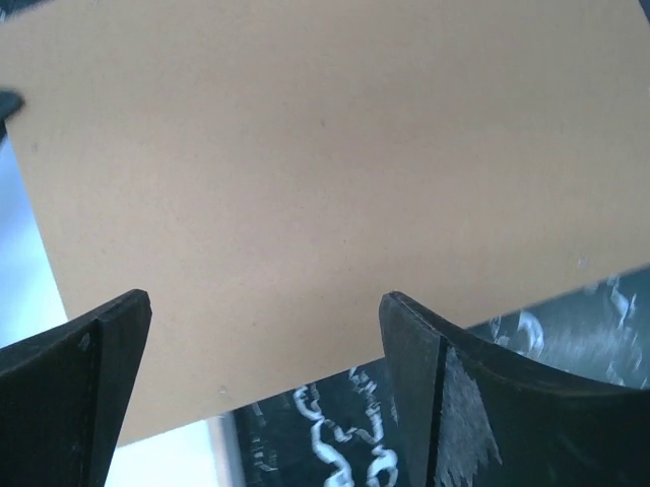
Point (33, 235) is at a depth of 44.9 cm.
The depth of point (100, 157) is 28.8 cm.
Of point (414, 352) and point (92, 72), nearest the camera position is point (414, 352).
Between point (33, 235) and point (414, 352), the distance is 48.0 cm.
